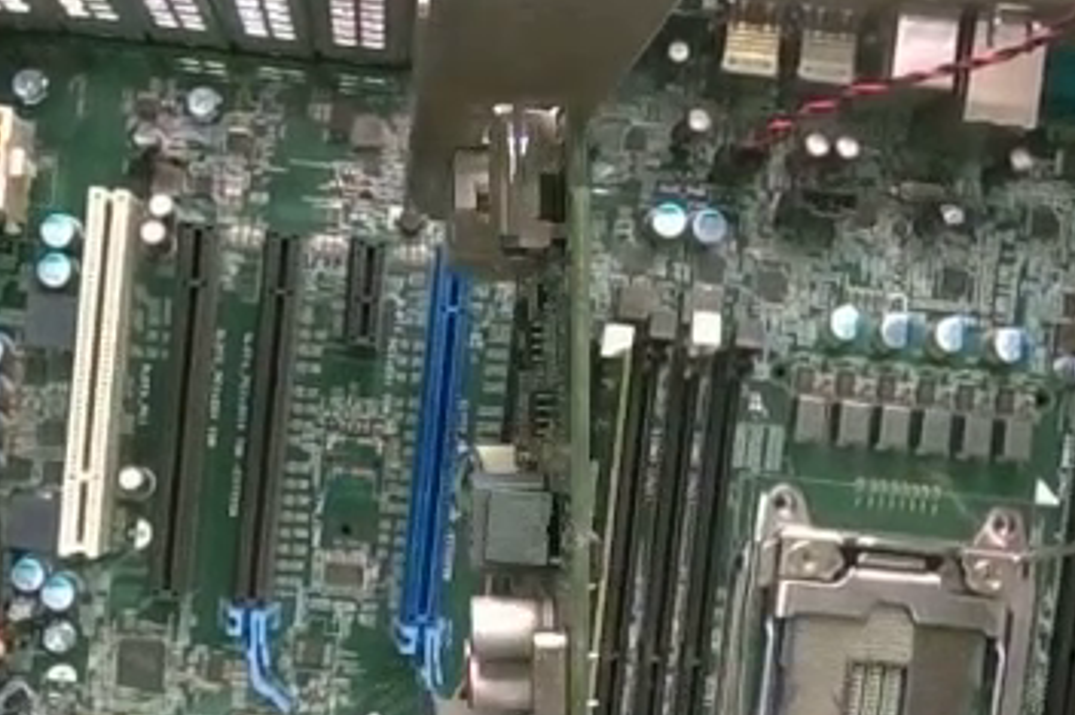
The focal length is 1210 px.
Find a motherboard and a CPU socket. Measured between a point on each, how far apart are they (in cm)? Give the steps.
Motherboard: pixel (902, 343), depth ≈ 28.9 cm
CPU socket: pixel (878, 649), depth ≈ 29.7 cm
Offset in the image plane ≈ 7.5 cm
Depth offset = 29.7 - 28.9 = 0.8 cm
Distance = sqrt(offset in the image plane^2 + depth offset^2) = sqrt(7.5^2 + 0.8^2) = 7.5 cm
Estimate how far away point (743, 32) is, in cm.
27.7
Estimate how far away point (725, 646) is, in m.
0.298
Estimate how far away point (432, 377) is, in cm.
28.8
